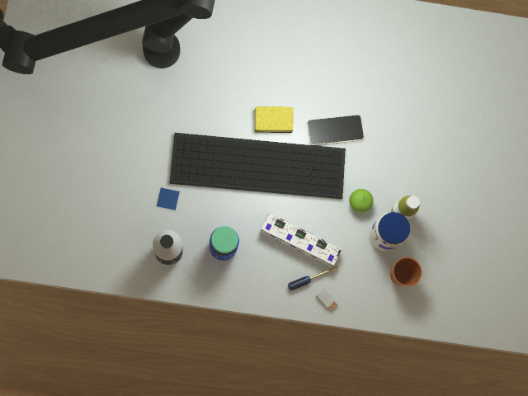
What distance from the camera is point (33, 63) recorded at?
2068 millimetres

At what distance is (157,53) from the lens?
2250mm

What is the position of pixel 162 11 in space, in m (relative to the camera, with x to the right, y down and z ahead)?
(-0.218, -0.403, 1.940)

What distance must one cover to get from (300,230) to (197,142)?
0.341 m

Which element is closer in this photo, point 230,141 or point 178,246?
point 178,246

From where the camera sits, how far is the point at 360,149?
2.297m

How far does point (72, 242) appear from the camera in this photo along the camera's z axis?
219.5 centimetres

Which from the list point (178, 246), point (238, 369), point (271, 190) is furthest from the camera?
point (238, 369)

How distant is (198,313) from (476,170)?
102.3cm

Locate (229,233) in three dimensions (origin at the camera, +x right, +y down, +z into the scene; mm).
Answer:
(-80, 82, 2111)

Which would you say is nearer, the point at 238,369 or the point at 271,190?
the point at 271,190

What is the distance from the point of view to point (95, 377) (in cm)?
278.4

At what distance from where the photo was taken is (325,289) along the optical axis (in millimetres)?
2206

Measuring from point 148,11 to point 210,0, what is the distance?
0.468 ft

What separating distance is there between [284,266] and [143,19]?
691 millimetres

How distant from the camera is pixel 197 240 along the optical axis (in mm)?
2219

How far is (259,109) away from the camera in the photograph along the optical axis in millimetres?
2273
